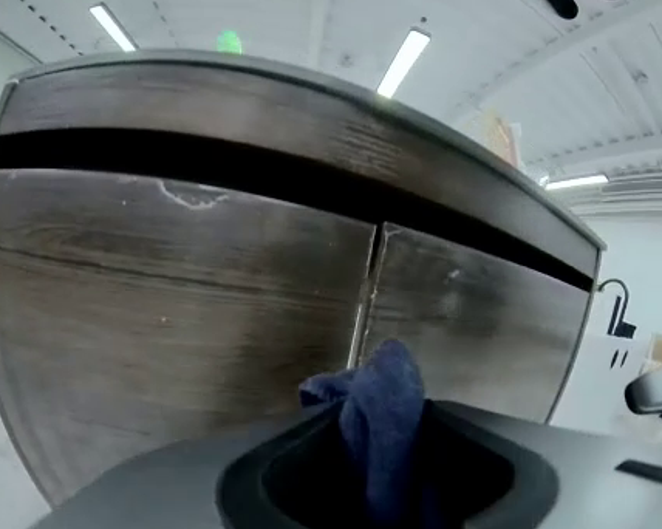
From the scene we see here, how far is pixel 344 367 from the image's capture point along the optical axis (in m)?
0.17

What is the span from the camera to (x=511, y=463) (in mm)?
35

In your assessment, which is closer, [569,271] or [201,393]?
[201,393]

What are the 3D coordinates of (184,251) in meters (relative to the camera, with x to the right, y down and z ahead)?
(-0.094, -0.010, 0.144)

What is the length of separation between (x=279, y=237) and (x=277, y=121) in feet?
0.25

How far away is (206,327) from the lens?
149mm

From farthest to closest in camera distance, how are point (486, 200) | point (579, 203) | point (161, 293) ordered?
point (579, 203)
point (486, 200)
point (161, 293)

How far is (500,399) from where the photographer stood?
0.677 ft

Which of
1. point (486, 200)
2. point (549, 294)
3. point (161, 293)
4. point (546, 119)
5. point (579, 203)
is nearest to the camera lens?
point (161, 293)

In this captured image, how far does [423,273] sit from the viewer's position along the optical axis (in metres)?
0.17

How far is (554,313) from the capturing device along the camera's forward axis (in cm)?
21.3

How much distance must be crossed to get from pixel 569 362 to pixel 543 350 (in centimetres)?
11.0

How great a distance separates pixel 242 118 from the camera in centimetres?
14.0

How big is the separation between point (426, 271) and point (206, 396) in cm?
19.4

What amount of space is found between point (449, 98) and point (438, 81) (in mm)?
329

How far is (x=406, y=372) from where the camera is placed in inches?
3.20

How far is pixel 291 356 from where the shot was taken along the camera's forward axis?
0.16 meters

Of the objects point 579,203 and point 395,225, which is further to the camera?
point 579,203

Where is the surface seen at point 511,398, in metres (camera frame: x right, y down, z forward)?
(0.223, 0.169, 0.211)

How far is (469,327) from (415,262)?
0.09 m

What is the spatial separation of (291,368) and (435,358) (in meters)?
0.12

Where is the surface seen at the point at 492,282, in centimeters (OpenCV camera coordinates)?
(15.3, 1.4, 18.8)
